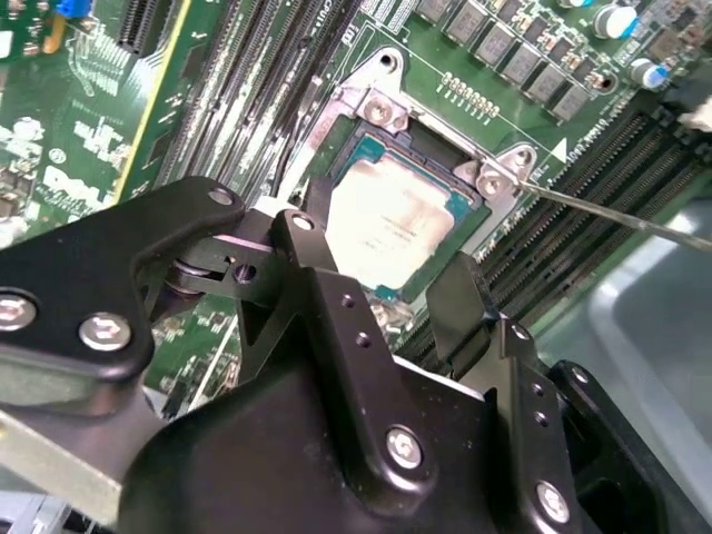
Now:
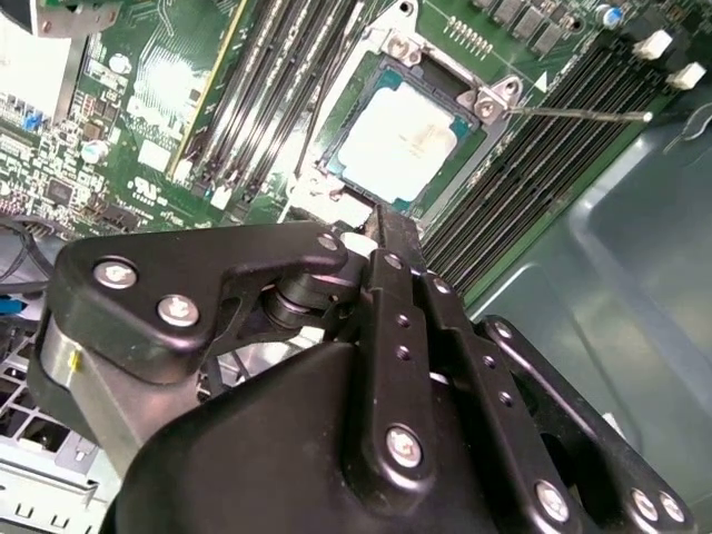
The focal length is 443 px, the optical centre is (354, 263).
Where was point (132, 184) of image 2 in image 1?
hidden
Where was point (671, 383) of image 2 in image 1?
out of view
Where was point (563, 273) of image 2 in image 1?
hidden
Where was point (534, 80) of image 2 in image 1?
[551, 148]
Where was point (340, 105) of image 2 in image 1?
[308, 177]
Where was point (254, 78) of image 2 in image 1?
[198, 145]
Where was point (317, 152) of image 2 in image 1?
hidden
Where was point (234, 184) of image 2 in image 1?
hidden
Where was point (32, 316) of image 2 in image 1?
out of view
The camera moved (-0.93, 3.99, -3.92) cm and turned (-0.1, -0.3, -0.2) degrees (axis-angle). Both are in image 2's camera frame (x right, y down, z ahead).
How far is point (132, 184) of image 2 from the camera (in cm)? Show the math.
Same point in image 1: hidden, so can't triangulate
Depth by eye ≈ 22.3 cm
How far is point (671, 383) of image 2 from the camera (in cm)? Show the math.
Same point in image 1: out of view, so can't triangulate
Depth by eye ≈ 13.9 cm
